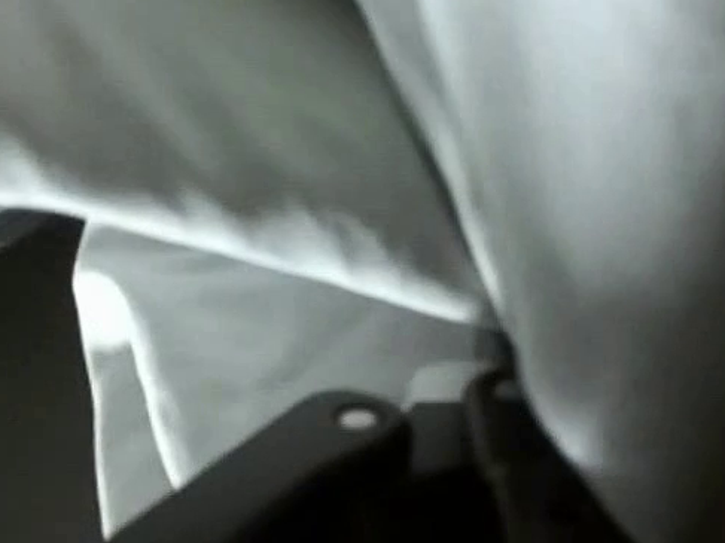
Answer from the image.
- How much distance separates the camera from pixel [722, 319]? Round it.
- Approximately 11 centimetres.
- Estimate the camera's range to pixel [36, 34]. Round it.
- Estimated at 16 centimetres.
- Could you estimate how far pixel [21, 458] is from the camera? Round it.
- The depth is 123 centimetres.
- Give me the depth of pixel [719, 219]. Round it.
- The depth is 11 centimetres.
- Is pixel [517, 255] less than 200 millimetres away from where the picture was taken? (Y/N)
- Y.
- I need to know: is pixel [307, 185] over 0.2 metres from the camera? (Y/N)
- N.
